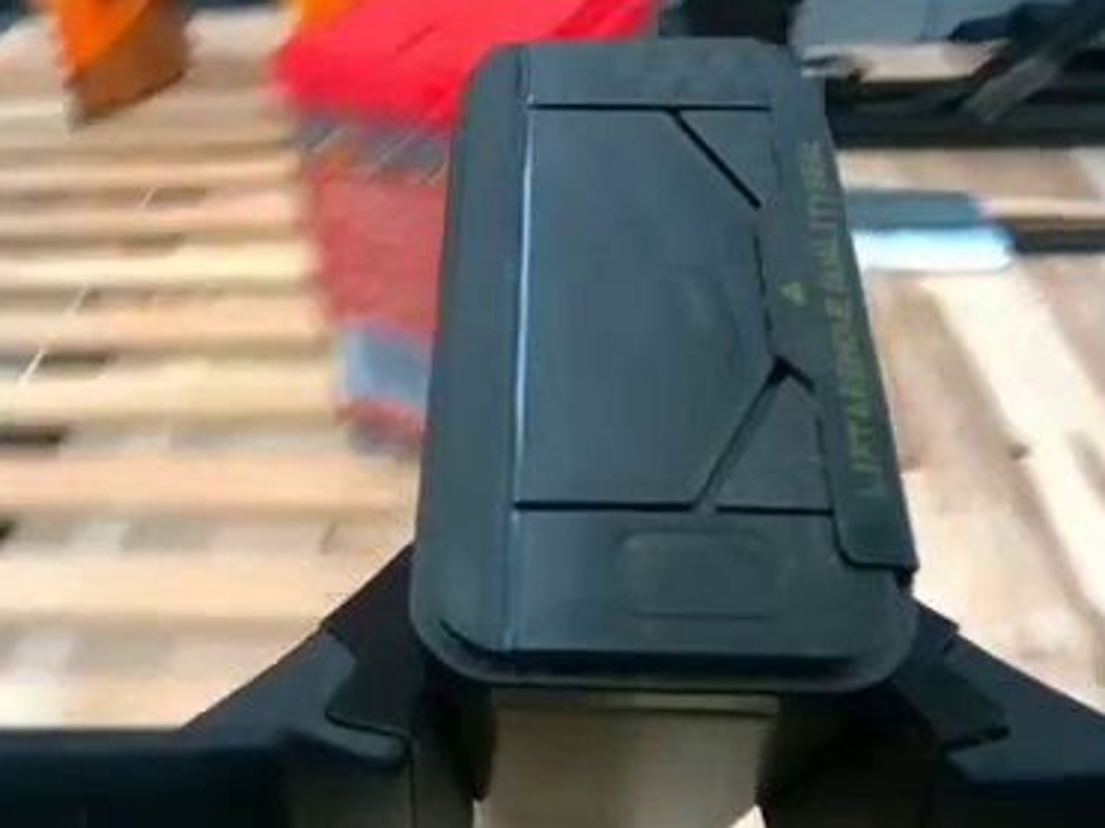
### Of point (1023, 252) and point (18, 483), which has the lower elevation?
point (1023, 252)

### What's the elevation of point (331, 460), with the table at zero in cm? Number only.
16.8

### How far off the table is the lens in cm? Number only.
30.2

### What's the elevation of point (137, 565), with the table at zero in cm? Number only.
17.0

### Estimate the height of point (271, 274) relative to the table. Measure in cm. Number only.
16.4

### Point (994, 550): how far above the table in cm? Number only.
0.0

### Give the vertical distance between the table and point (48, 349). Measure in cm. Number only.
16.3

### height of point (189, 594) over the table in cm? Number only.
17.0

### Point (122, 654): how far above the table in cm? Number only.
17.1

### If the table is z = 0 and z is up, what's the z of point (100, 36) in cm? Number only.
18.7

